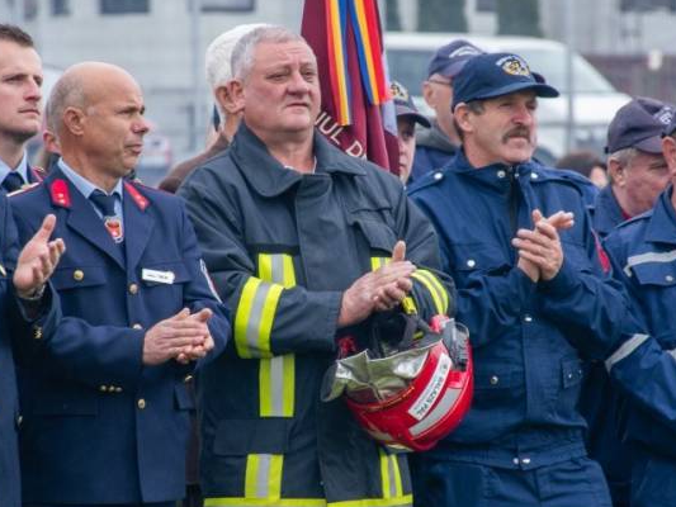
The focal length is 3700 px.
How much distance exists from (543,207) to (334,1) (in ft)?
4.42

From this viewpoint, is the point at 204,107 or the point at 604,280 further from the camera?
the point at 204,107

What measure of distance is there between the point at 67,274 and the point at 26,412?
441 millimetres

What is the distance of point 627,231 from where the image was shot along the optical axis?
13.3 m

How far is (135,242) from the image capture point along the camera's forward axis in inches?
448

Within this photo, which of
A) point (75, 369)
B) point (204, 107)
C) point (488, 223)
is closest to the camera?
point (75, 369)

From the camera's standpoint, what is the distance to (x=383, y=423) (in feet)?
37.0

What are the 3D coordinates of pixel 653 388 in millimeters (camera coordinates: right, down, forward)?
(1066, 456, 12493)

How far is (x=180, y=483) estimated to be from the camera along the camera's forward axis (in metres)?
11.3

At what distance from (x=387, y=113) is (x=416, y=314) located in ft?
8.35

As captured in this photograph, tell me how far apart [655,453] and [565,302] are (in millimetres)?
1054

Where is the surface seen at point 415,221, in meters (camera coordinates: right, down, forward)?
(0.25, -0.11, 12.20)

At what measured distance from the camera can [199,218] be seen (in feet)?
38.8

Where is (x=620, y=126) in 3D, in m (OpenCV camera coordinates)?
(1.18, -0.53, 15.45)

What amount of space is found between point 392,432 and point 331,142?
5.52 ft

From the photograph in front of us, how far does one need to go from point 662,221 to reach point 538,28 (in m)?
30.3

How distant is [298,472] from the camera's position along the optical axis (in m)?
11.4

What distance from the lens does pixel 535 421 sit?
1214cm

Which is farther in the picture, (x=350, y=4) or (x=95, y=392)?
(x=350, y=4)

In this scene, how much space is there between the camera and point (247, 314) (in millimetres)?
11353

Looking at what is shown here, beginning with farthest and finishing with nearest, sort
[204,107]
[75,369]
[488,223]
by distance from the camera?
[204,107] > [488,223] > [75,369]

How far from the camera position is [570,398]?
12393mm
